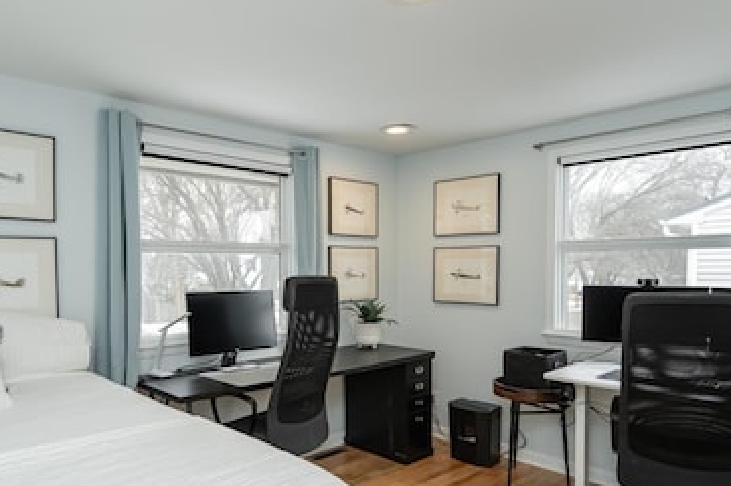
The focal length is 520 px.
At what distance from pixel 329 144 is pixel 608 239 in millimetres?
1987

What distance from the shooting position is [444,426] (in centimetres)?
418

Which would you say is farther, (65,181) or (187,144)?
(187,144)

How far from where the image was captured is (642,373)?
8.09 ft

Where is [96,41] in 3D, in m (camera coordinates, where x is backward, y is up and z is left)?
(-2.05, 0.83, 1.13)

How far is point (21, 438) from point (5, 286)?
1197 mm

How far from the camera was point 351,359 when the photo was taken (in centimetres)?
350

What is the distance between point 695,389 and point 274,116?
2.55m

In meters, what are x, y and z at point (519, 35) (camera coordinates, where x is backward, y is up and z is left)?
(-2.30, 0.83, -0.59)

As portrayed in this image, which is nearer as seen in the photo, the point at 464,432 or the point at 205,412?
the point at 205,412

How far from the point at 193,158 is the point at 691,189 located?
9.65 ft

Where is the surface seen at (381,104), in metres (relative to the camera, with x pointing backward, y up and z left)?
(-3.12, 0.80, -0.06)

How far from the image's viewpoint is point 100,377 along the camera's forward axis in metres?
2.22

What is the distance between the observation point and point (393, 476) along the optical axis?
3.34m

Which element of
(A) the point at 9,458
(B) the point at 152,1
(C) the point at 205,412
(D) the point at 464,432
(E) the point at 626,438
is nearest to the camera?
(A) the point at 9,458

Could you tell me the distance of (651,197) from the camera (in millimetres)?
3510

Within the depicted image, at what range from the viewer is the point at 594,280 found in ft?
12.0

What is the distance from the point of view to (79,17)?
1.85 meters

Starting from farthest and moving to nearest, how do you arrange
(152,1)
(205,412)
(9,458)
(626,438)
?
(205,412)
(626,438)
(152,1)
(9,458)

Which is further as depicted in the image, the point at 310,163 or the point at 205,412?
the point at 310,163

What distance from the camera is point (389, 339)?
4454 millimetres

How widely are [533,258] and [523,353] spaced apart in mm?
742

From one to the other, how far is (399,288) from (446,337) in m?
0.59
